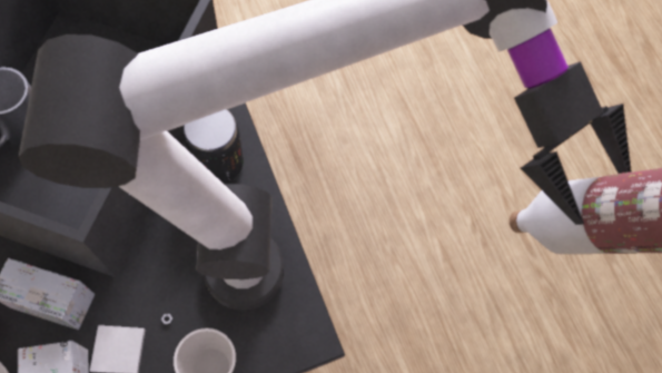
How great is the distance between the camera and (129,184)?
631 mm

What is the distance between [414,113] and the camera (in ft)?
6.297

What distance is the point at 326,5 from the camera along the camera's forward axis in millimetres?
632

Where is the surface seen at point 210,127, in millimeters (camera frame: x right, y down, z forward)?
(-170, -83, 987)

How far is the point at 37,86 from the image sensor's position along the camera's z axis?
1.819ft

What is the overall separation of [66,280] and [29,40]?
0.425 meters

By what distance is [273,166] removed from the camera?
1.837m

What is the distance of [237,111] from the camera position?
1136mm

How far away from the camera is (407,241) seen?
69.92 inches

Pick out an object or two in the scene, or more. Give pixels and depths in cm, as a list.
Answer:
- tile [117, 350]: 97.3 cm
- box [42, 293]: 93.2 cm
- mug [1, 97]: 107.3 cm

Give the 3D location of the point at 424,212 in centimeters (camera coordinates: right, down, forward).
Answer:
(24.6, 6.7, 180.9)

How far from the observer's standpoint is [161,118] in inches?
22.86
